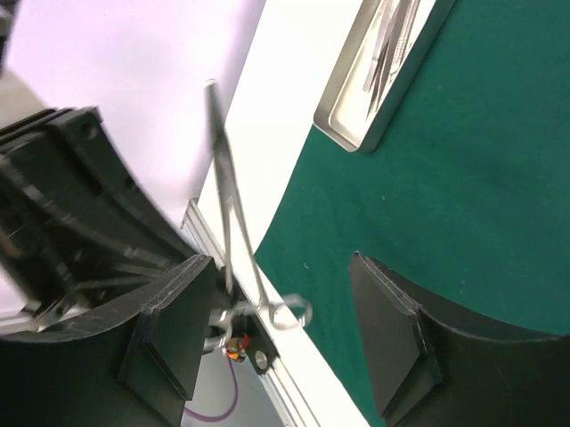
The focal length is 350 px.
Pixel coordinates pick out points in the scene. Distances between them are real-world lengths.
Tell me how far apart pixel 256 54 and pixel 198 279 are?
533mm

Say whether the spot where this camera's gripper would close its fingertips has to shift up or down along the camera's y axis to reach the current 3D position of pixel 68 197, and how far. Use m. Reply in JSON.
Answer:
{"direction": "up", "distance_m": 0.025}

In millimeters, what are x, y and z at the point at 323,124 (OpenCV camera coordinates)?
(52, -112, 447)

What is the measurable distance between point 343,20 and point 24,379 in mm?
473

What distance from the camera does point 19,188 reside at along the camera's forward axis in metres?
0.141

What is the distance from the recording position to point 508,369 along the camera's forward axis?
0.159 ft

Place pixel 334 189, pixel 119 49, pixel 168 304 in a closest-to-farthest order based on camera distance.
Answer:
pixel 168 304 < pixel 334 189 < pixel 119 49

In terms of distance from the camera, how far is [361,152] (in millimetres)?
399

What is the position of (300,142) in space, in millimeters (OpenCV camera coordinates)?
(25, -98, 495)

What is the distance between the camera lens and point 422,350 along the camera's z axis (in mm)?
75

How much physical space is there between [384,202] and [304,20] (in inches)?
11.14

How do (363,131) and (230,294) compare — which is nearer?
(230,294)

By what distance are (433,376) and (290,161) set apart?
0.455m

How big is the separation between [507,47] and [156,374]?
349 mm

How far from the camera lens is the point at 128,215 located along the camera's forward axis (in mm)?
173

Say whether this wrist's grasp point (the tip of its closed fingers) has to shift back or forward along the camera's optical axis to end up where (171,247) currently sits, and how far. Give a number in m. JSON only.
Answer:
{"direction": "forward", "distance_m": 0.030}

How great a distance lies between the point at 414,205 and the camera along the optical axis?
1.185ft

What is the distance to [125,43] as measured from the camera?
518 mm

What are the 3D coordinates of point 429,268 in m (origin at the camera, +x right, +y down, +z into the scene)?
(0.147, 0.056, 0.350)

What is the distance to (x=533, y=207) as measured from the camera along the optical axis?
0.920 feet

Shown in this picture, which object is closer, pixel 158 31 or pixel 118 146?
pixel 158 31

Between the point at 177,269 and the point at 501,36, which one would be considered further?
the point at 501,36

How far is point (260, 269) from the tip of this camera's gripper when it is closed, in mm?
436

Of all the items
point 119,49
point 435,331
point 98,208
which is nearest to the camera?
point 435,331

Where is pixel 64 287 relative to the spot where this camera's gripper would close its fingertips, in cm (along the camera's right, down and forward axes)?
(-10.7, 1.9, 2.6)

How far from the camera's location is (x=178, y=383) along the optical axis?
0.332ft

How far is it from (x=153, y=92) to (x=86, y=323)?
593mm
